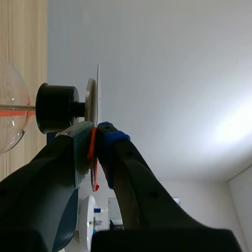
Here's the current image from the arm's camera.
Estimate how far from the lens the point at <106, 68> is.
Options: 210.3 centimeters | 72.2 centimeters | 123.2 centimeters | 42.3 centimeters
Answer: 123.2 centimeters
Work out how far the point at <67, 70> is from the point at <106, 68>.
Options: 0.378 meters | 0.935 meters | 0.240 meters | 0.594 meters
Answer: 0.240 meters
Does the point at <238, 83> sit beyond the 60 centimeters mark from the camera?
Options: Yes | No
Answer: Yes
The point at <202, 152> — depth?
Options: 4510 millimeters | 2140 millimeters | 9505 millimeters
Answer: 2140 millimeters
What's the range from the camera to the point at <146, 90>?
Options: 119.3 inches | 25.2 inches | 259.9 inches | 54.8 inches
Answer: 54.8 inches
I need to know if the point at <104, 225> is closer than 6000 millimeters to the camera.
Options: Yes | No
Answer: Yes
